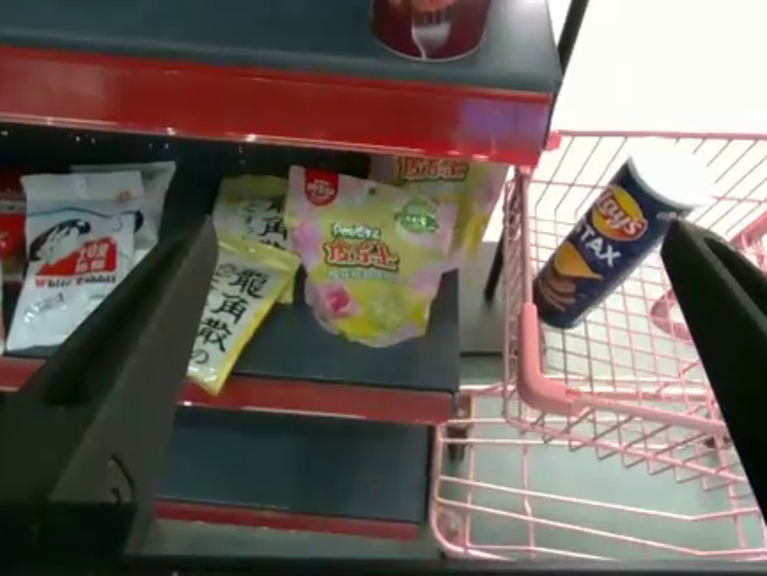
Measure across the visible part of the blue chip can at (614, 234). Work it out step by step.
Actual span ≈ 6.0 cm
Opposite edges: (589, 209), (640, 261)
Span in pixels = √((640 − 589)² + (261 − 209)²) = 73 px
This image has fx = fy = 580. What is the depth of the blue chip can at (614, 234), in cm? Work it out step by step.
Depth = focal length × actual span / span in pixels = 580 × 6.0 / 73 = 47.7 cm
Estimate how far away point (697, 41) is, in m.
2.12
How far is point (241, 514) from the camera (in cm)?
95.2
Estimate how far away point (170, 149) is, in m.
0.78
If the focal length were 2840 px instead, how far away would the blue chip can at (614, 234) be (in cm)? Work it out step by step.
Depth = focal length × actual span / span in pixels = 2840 × 6.0 / 73 = 233.4 cm
